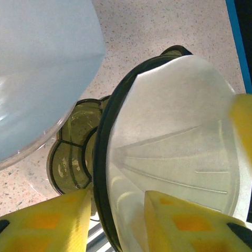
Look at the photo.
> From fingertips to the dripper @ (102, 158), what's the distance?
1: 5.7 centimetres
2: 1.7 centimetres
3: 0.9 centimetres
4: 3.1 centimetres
4
